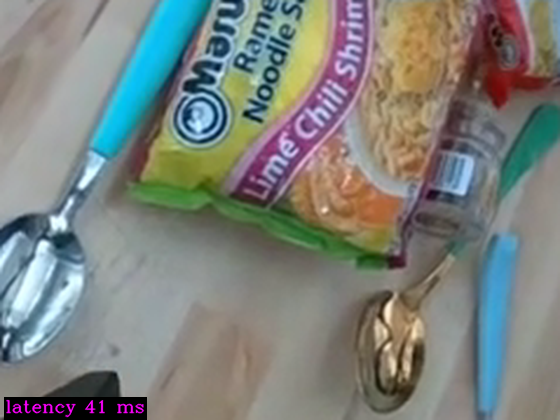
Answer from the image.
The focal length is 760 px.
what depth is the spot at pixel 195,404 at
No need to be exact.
~303 mm.
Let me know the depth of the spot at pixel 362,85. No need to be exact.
~296 mm.
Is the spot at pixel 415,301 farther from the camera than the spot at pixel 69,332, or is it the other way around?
The spot at pixel 415,301.
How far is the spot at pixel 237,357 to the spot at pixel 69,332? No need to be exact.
~70 mm.
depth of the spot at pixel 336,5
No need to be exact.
~295 mm.
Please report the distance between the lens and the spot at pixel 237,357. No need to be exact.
~313 mm.
